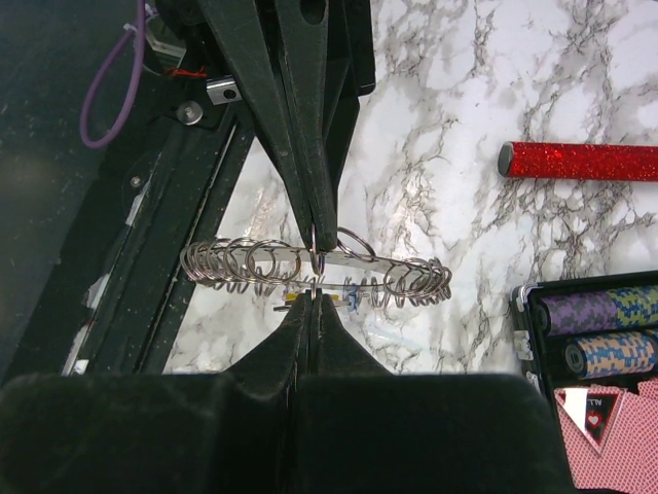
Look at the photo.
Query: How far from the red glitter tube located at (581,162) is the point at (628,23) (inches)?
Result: 9.2 inches
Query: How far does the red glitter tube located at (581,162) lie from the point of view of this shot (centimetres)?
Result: 43.2 centimetres
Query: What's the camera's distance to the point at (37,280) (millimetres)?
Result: 431 millimetres
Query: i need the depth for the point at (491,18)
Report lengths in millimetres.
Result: 508 millimetres
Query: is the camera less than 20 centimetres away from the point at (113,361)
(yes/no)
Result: no
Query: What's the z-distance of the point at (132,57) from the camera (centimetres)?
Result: 48.5 centimetres
